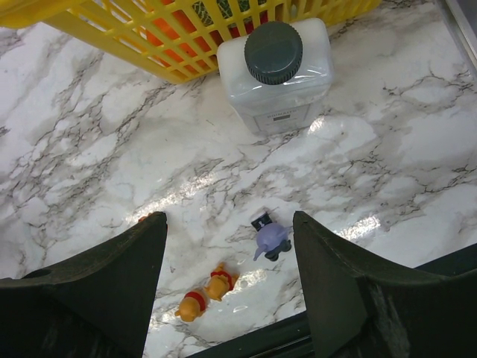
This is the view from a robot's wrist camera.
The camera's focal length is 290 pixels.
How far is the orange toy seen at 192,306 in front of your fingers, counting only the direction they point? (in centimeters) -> ~2.2 cm
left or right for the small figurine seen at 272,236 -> right
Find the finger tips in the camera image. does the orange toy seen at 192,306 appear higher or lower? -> lower
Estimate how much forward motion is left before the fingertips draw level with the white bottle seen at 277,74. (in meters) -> ~0.082 m
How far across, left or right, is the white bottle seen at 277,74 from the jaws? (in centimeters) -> 2.9 cm to the right
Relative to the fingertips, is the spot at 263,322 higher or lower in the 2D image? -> lower
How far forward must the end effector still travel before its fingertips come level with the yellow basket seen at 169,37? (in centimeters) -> ~16.3 cm
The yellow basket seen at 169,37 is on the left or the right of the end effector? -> left
